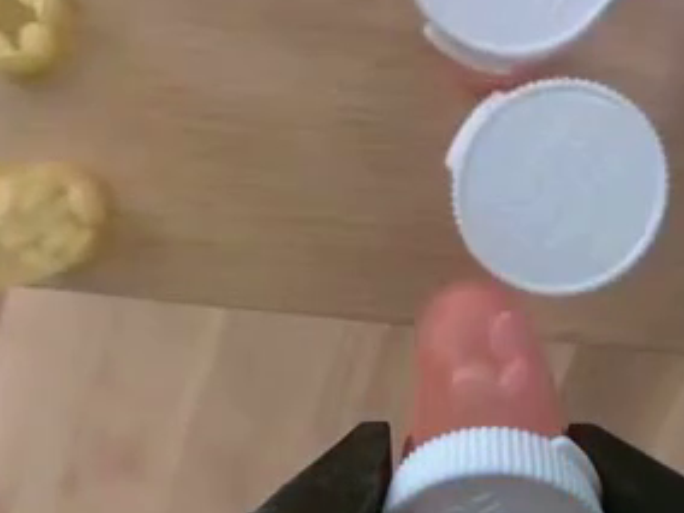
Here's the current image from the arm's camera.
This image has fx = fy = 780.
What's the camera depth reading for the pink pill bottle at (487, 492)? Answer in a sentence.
The depth is 7.8 centimetres.
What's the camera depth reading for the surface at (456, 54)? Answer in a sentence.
The depth is 9.7 centimetres.
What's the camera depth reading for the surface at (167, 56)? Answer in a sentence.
The depth is 16.1 centimetres.
